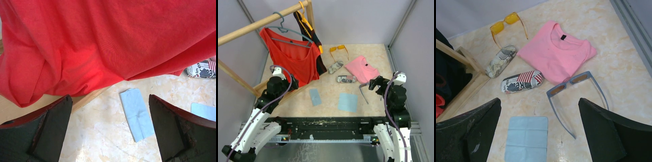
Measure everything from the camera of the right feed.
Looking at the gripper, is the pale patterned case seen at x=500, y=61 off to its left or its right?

left

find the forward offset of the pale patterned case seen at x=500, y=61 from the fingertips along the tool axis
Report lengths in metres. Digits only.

0.316

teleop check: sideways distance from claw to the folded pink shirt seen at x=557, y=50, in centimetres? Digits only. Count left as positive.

-5.3

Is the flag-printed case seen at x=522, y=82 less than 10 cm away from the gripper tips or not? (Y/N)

N

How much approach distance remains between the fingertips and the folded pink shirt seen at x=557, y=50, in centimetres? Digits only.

30.6

